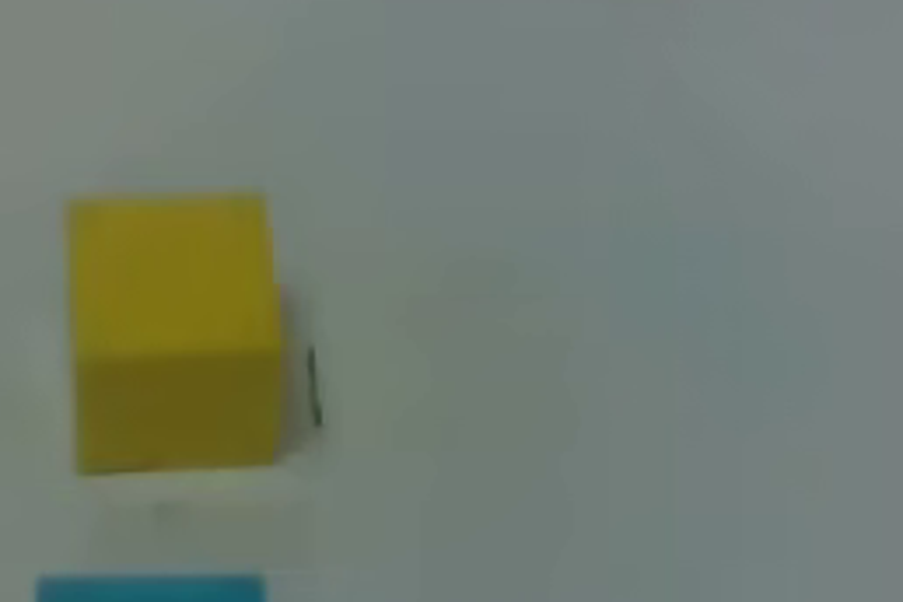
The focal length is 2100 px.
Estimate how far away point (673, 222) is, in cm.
46.7
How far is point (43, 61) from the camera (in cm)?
48.2
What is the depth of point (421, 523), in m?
0.41
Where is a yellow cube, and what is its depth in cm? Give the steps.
Pixel: (180, 316)
Edges: (171, 200), (183, 466)
Size in the image = sqrt((183 - 171)**2 + (466 - 200)**2) = 266 px
Real size ~ 5.1 cm
Distance from the camera = focal length * real size / size in the image = 2100 * 5.1 / 266 = 40.3 cm
